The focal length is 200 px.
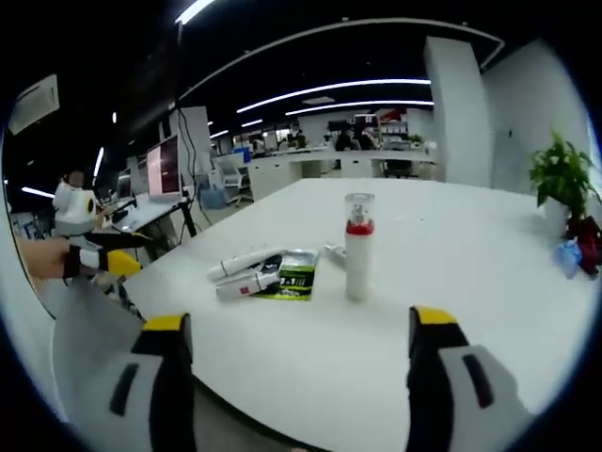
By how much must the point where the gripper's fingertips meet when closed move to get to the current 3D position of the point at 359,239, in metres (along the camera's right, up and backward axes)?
(0.069, 0.036, -0.125)

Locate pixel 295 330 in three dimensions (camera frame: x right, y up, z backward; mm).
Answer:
(-5, -154, -256)

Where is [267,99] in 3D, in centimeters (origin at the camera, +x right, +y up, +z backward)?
(-86.5, 341.3, -454.5)

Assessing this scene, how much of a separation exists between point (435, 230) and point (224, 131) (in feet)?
19.507

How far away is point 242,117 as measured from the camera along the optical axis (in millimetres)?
5079

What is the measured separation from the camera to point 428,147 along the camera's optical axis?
12.275 ft

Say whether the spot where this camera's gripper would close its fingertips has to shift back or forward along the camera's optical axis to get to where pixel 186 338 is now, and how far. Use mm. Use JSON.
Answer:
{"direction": "back", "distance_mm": 50}

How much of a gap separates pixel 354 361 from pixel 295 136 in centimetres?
578.2

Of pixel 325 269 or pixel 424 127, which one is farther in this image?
pixel 424 127

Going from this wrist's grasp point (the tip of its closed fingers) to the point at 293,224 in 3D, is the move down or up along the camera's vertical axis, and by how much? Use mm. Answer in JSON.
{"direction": "up", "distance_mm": 56}

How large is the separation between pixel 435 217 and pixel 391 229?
179 millimetres

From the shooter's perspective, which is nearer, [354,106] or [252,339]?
[252,339]

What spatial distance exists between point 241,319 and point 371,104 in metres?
6.192

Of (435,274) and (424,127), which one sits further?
(424,127)

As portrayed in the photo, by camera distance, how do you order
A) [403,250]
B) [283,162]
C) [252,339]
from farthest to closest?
[283,162] → [403,250] → [252,339]

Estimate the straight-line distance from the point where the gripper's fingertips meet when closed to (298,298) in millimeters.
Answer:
202

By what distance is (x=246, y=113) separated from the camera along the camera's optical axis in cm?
503.0

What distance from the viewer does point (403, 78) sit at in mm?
3096

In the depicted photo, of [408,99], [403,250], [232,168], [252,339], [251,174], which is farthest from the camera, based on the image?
[408,99]

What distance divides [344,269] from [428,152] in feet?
15.791

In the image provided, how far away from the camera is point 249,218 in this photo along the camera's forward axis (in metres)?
0.720

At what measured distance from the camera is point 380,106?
15.433ft

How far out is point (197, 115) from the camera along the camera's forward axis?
400.6 centimetres

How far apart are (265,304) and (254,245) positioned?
0.232 metres

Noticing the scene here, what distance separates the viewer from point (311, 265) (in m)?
0.401

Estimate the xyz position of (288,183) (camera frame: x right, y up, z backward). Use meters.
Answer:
(-0.161, 0.603, -2.818)

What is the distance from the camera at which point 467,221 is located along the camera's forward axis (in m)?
0.448
